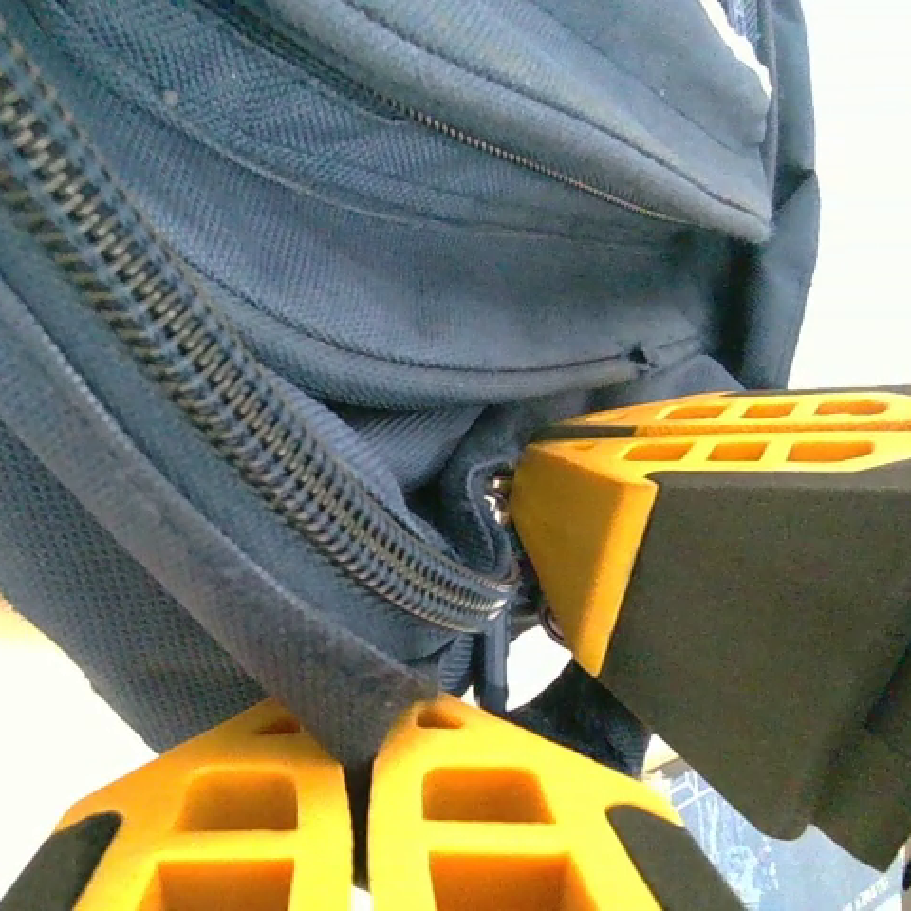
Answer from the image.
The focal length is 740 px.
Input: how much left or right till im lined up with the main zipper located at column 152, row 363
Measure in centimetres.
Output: 1.8 centimetres left
